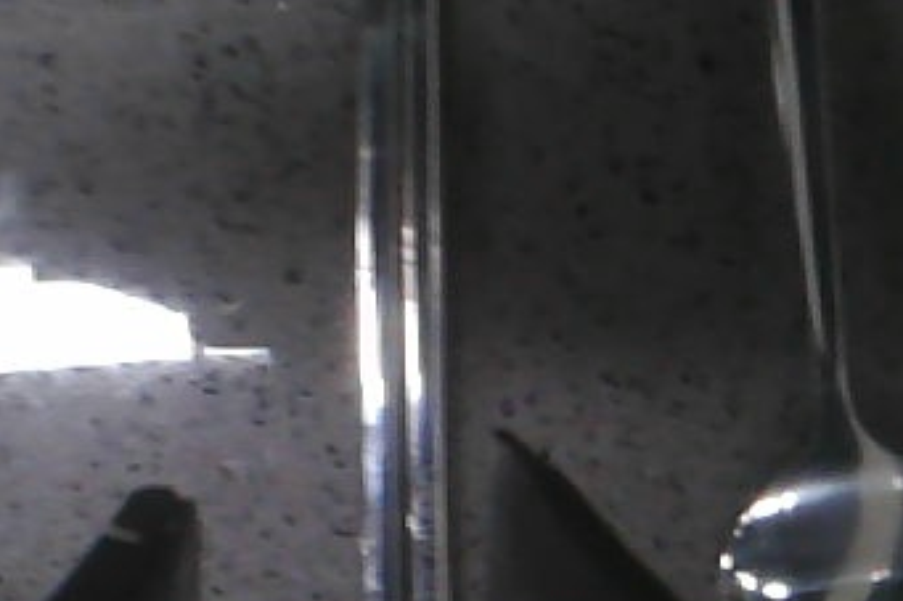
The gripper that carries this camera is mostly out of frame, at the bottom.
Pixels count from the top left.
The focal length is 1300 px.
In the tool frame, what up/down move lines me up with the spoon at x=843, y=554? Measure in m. 0.05 metres down
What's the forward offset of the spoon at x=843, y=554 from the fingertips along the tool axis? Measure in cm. 7 centimetres
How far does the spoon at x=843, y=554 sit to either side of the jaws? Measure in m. 0.07 metres to the right
